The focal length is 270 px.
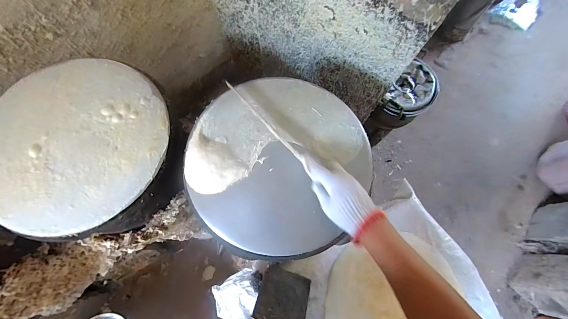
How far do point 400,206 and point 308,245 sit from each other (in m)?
0.423

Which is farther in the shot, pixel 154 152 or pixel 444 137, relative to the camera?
pixel 444 137

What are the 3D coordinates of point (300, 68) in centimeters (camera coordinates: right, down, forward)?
(6.5, -35.0, 101.5)

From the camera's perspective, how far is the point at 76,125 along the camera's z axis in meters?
0.536

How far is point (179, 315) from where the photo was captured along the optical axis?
1.275 metres

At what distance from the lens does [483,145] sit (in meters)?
1.565

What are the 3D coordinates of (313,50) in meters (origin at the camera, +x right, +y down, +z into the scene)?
(0.096, -0.360, 0.872)

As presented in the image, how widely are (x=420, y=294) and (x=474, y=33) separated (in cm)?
253.7

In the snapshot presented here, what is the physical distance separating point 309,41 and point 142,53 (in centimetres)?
58.6

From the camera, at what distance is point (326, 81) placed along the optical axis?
99.3cm

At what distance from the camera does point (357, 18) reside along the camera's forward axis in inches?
26.02

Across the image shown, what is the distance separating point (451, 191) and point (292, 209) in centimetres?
134.1

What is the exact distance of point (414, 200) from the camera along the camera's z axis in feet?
2.610

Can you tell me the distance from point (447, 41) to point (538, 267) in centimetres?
155.4

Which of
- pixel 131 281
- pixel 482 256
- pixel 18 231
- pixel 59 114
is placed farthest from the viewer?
pixel 482 256

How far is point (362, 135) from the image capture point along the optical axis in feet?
1.864

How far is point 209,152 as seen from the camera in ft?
1.687

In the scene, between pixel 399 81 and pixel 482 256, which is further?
pixel 482 256

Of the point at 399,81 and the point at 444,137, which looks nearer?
the point at 399,81

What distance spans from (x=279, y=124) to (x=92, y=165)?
1.232 ft

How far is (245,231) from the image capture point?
1.650 ft

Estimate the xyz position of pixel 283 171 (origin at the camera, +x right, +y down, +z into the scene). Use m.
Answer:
(-0.002, 0.023, 0.521)

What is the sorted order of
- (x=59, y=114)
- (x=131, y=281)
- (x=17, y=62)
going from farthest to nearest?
(x=131, y=281) > (x=17, y=62) > (x=59, y=114)
